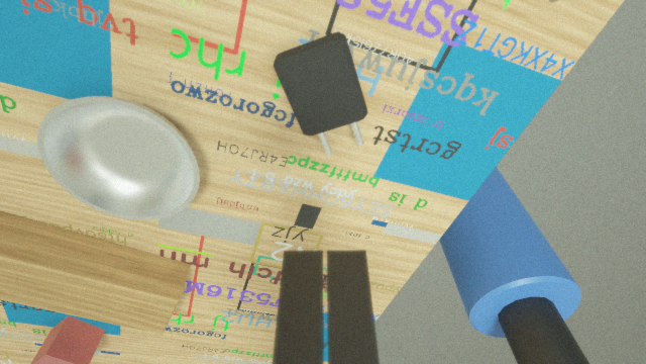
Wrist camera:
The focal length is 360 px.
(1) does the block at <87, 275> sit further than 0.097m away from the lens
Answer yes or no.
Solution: yes
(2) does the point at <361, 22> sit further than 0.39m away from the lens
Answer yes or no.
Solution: no
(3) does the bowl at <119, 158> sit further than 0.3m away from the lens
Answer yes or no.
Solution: no
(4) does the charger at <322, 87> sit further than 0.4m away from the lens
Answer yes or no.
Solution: no
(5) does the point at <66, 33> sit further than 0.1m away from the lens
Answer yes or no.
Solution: yes
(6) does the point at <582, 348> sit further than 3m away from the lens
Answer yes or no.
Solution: no
